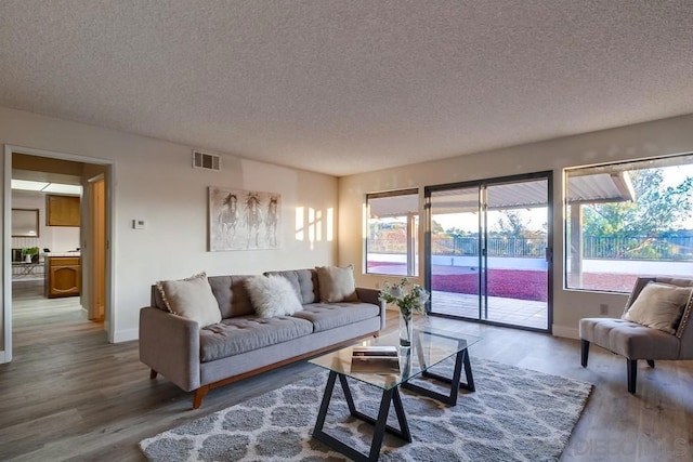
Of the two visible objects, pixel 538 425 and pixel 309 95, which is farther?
pixel 309 95

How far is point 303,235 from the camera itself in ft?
20.6

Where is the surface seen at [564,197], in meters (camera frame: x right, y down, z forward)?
(2.76, -0.42, 4.46)

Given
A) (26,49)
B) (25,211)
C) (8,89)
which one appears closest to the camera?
(26,49)

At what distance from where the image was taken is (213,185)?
504 cm

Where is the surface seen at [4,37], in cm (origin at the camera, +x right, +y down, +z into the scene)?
(-215, -122, 222)

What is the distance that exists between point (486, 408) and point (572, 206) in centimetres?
314

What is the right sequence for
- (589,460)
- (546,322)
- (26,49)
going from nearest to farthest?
(589,460) → (26,49) → (546,322)

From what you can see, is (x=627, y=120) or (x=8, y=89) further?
(x=627, y=120)

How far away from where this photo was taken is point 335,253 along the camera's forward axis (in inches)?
273

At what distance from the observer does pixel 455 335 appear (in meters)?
3.00

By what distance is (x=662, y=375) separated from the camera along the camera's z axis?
309 centimetres

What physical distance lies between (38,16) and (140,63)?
0.59 meters

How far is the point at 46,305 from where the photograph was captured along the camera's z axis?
6.18 meters

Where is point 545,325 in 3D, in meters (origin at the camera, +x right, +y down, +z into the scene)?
(2.59, 1.23, 4.60)

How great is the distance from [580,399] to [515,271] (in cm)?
249

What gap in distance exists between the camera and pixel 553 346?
395 centimetres

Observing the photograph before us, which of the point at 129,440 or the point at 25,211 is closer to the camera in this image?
the point at 129,440

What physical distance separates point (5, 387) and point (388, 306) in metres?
4.81

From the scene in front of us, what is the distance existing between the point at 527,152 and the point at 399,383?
3948 mm

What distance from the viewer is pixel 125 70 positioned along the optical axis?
2.67 metres

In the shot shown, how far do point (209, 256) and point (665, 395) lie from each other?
4998 millimetres

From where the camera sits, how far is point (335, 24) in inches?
83.2
